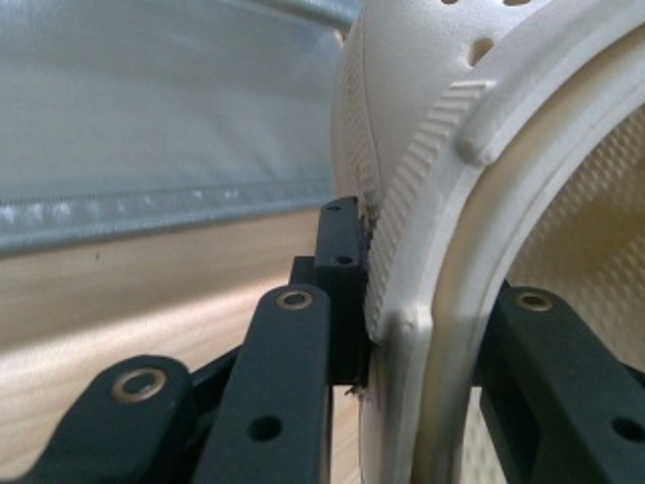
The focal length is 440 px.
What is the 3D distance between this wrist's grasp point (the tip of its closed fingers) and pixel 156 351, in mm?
213

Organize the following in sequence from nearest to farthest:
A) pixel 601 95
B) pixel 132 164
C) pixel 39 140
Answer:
pixel 601 95 < pixel 39 140 < pixel 132 164

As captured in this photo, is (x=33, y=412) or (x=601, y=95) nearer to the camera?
(x=601, y=95)

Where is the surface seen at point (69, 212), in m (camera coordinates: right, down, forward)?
(-0.151, -0.018, 0.274)

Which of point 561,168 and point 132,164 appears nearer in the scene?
point 561,168

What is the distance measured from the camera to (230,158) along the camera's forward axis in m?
0.372

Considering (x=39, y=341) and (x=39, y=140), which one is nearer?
(x=39, y=341)

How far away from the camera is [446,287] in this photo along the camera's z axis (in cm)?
7.0

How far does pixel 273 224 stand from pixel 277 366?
0.320 metres

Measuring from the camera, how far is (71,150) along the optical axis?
0.291 meters

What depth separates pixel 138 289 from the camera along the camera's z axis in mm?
285

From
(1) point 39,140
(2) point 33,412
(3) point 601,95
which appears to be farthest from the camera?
(1) point 39,140

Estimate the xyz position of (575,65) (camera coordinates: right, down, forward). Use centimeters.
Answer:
(3.8, -2.6, 6.1)

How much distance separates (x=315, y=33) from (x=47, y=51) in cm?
32.3

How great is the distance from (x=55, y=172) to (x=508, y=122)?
0.289 m

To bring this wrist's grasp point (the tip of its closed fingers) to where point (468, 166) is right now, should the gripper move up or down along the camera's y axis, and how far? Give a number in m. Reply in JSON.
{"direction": "up", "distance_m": 0.018}

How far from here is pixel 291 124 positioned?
1.452ft

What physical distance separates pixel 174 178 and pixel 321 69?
0.268 metres

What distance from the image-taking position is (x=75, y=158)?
0.951 ft

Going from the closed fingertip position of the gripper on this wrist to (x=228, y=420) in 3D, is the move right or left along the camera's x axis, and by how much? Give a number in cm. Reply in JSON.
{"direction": "left", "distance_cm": 3.1}

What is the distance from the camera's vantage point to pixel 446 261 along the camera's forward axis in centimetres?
7.0

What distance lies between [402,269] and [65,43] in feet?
1.129

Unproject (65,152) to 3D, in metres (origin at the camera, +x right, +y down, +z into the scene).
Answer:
(-0.161, -0.057, 0.288)

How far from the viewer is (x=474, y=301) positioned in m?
0.070

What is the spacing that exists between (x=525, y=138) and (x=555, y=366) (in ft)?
0.111

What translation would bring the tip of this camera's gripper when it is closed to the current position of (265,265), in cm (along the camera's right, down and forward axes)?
(-6.5, 1.2, 24.4)

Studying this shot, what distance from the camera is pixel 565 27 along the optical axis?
6.1 centimetres
